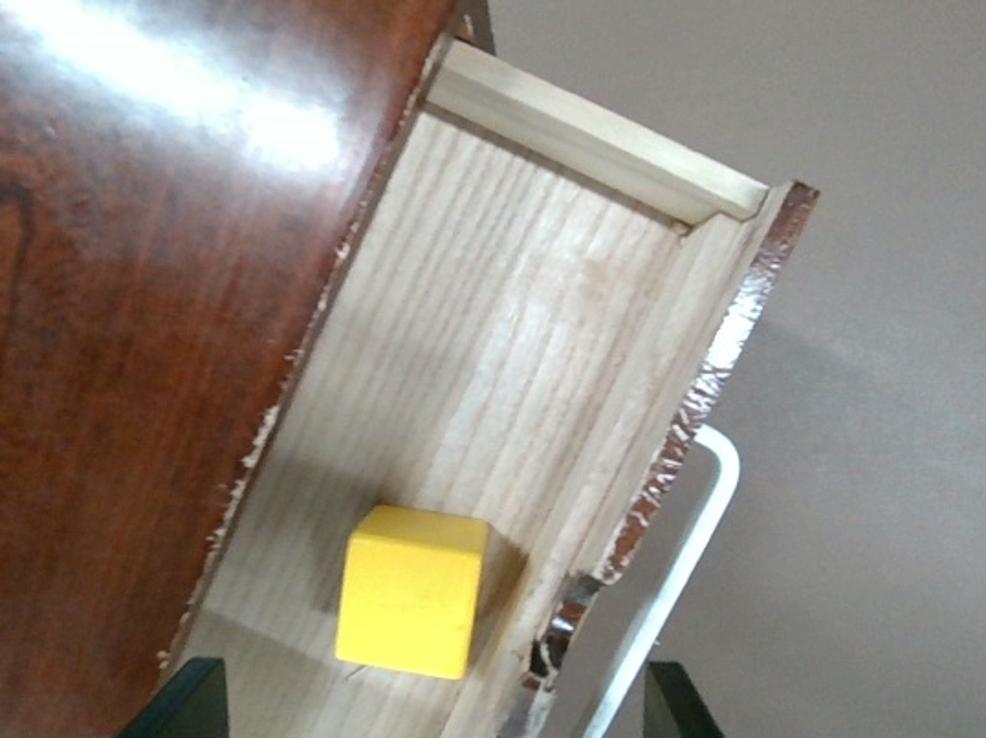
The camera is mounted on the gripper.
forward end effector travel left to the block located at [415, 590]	9 centimetres
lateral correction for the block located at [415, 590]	left
